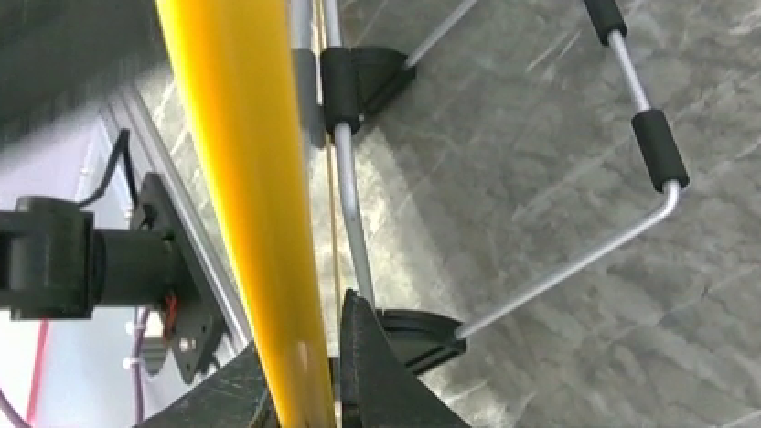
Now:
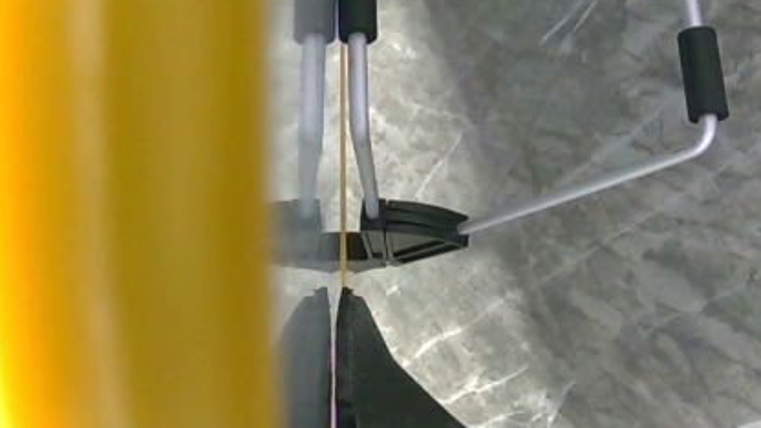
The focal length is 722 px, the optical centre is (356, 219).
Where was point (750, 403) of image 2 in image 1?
[698, 412]
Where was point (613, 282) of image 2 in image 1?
[577, 296]
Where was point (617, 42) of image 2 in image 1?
[595, 72]
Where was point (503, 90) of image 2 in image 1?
[488, 114]
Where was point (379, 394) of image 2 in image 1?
on the gripper
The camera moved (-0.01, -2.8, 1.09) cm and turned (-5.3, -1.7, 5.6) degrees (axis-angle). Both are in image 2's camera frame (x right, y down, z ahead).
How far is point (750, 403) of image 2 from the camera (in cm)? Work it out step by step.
Same point in image 1: (698, 412)
Lens distortion: small
Without the rotation = (698, 412) rotated by (5.3, 1.7, -5.6) degrees = (732, 309)
Shift in y = 309 - 403 = -94 px
Pixels from centre = 309 - 219 = 90 px
Depth = (focal length · move down - pixels from centre · move ahead) / shift = (722 · (-2.8) - 90 · 1.09) / (-94) = (-2021.6 - 98.1) / (-94) = -2119.7 / (-94) = 22.5 cm
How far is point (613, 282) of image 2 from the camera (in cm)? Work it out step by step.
Same point in image 1: (577, 296)
Lens distortion: small
Without the rotation = (577, 296) rotated by (5.3, 1.7, -5.6) degrees = (603, 206)
Shift in y = 206 - 282 = -76 px
Pixels from centre = 206 - 219 = -13 px
Depth = (focal length · move down - pixels from centre · move ahead) / shift = (722 · (-2.8) - (-13) · 1.09) / (-76) = (-2021.6 - (-14.17)) / (-76) = -2007.43 / (-76) = 26.4 cm
